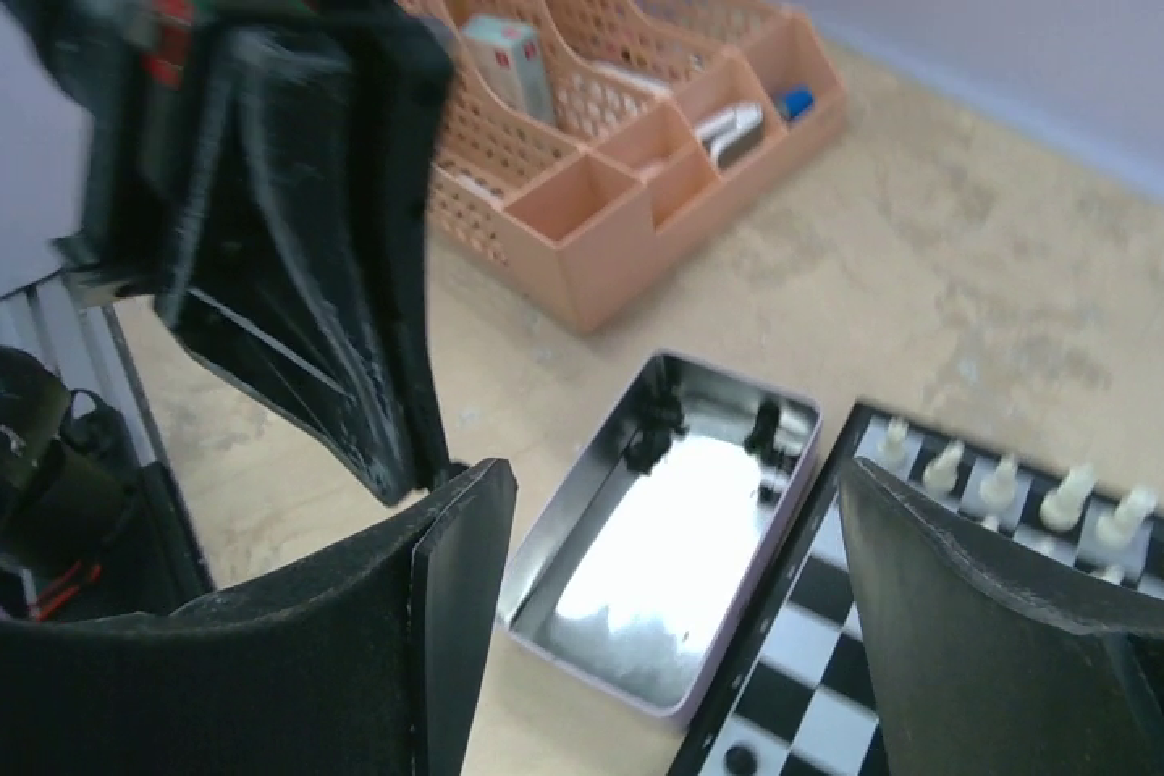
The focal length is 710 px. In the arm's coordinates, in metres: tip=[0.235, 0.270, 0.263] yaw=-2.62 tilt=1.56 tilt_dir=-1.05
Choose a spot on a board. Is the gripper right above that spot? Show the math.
Board: at (786, 723)
Spot straight below the gripper: (728, 733)
Offset right in the image ≈ 0.028 m
Offset up in the image ≈ 0.004 m
Image right, in the arm's axes = (cos(yaw), sin(yaw)) = (cos(-2.62), sin(-2.62)) = (-0.867, -0.498)
Image up, in the arm's axes = (-sin(yaw), cos(yaw)) = (0.498, -0.867)
Move = offset right × image right + offset up × image up = 0.028 × (-0.867, -0.498) + 0.004 × (0.498, -0.867) = (-0.022, -0.017) m
New position = tip + move = (0.235, 0.270) + (-0.022, -0.017) = (0.213, 0.253) m
Distance to move = √((-0.022)² + (-0.017)²) = 0.028 m
Lined up (within 0.02 m)? 0.028 ≥ 0.02, so no
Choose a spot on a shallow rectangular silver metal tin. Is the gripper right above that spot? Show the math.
Shallow rectangular silver metal tin: at (642, 556)
Spot straight below the gripper: (728, 733)
Offset right in the image ≈ -0.047 m
Offset up in the image ≈ 0.099 m
Image right, in the arm's axes = (cos(yaw), sin(yaw)) = (cos(-2.62), sin(-2.62)) = (-0.867, -0.498)
Image up, in the arm's axes = (-sin(yaw), cos(yaw)) = (0.498, -0.867)
Move = offset right × image right + offset up × image up = -0.047 × (-0.867, -0.498) + 0.099 × (0.498, -0.867) = (0.090, -0.062) m
New position = tip + move = (0.235, 0.270) + (0.090, -0.062) = (0.325, 0.208) m
Distance to move = √(0.090² + (-0.062)²) = 0.109 m
Lined up (within 0.02 m)? 0.109 ≥ 0.02, so no
